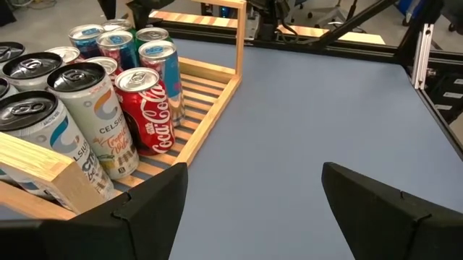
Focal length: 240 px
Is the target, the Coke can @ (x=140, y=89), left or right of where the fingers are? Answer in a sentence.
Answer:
From the hand's current position, the Coke can @ (x=140, y=89) is to the left.
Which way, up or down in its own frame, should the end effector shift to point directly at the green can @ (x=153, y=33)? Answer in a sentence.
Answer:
For pointing at the green can @ (x=153, y=33), the required vertical shift in the gripper's own frame is up.
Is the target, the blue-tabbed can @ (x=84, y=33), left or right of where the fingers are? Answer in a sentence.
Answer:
From the hand's current position, the blue-tabbed can @ (x=84, y=33) is to the left.
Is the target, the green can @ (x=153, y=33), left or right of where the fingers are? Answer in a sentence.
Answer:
From the hand's current position, the green can @ (x=153, y=33) is to the left.
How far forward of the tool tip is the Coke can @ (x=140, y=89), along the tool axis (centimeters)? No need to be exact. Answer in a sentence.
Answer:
The remaining forward travel before the fingers are even with the Coke can @ (x=140, y=89) is 19 cm.
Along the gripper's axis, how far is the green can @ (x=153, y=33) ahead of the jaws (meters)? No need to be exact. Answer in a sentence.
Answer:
The forward distance from the fingertips along the gripper's axis to the green can @ (x=153, y=33) is 0.31 m.
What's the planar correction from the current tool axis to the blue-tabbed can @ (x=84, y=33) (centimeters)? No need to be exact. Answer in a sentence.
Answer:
To center the blue-tabbed can @ (x=84, y=33) on the tool axis, the gripper moves 24 cm left and 8 cm up.
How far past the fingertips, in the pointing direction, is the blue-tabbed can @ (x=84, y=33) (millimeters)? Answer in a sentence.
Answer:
The approach depth from the fingertips to the blue-tabbed can @ (x=84, y=33) is about 292 mm.
